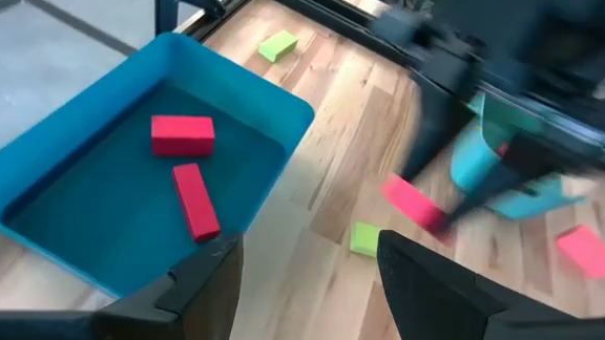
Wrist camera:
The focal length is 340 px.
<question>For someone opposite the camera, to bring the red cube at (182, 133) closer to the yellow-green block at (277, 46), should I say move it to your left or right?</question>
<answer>left</answer>
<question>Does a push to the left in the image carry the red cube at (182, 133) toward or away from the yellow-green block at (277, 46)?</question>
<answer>away from</answer>
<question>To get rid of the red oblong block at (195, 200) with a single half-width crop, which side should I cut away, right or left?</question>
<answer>left</answer>
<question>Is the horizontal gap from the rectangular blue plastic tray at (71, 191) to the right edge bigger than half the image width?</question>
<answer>yes</answer>
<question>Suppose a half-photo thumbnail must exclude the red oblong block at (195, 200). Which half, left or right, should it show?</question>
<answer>right</answer>
